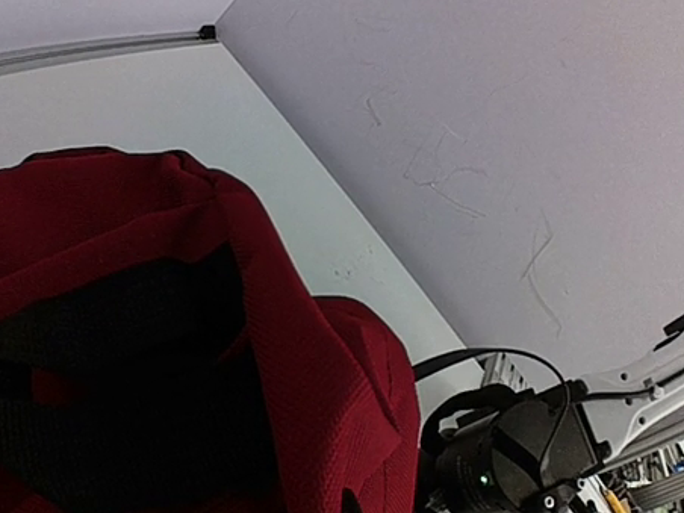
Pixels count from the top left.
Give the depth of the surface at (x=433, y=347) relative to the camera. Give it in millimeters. 765 mm
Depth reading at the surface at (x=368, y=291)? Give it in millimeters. 718 mm
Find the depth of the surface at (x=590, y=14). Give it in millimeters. 597 mm
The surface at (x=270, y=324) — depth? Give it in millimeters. 99 mm
